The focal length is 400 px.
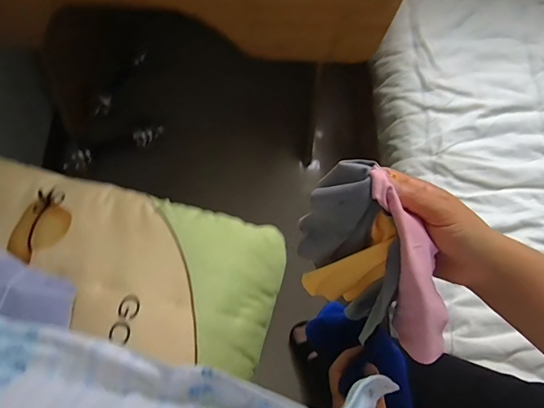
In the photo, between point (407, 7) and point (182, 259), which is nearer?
point (182, 259)

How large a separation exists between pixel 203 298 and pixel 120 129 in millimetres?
1007

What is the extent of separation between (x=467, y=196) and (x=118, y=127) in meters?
1.04

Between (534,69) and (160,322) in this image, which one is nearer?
(160,322)

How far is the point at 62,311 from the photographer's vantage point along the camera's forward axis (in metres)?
0.39

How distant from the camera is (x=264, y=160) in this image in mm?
1282

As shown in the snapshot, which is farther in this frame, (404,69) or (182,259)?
(404,69)

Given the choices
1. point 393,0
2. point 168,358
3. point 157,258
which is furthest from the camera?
point 393,0

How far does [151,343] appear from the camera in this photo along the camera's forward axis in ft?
1.27

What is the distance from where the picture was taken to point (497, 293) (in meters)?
0.32

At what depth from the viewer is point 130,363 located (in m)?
0.25

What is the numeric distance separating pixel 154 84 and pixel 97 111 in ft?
0.64

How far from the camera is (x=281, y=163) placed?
49.83 inches

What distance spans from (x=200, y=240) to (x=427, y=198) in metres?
0.25

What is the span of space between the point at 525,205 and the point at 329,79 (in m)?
0.70

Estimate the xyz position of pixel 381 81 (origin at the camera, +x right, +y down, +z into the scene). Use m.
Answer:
(0.233, -0.259, 0.841)

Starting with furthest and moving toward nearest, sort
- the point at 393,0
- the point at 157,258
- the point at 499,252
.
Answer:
1. the point at 393,0
2. the point at 157,258
3. the point at 499,252

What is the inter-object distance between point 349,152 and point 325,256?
1052mm

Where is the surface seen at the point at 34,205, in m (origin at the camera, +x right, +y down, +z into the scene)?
(-0.293, 0.002, 0.487)

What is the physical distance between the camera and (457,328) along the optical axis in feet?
2.11

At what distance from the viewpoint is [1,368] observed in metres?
0.24

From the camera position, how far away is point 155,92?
4.076 ft

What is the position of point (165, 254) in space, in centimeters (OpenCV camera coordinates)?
(-11.8, 5.6, 43.6)
